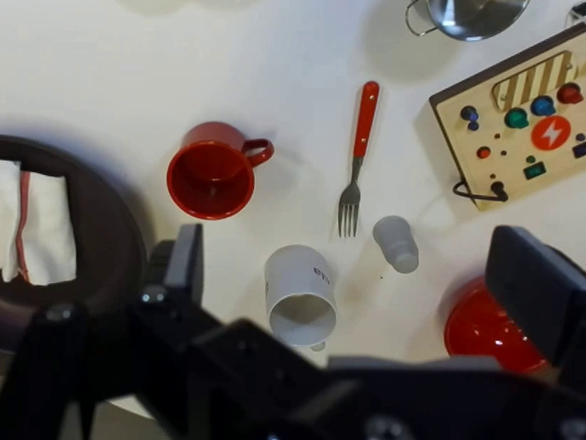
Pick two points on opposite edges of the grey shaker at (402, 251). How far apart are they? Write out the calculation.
Real size ≈ 7.8 cm
Edge pixels: (383, 217), (413, 271)
Size in pixels = sqrt((413 - 383)^2 + (271 - 217)^2) = 62 px
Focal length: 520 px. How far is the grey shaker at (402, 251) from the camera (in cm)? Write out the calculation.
Depth = focal length * real size / size in pixels = 520 * 7.8 / 62 = 65.4 cm
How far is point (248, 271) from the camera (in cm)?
68.7
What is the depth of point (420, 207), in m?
0.640
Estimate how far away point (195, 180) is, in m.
0.619
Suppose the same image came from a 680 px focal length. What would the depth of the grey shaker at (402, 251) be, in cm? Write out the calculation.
Depth = focal length * real size / size in pixels = 680 * 7.8 / 62 = 85.5 cm
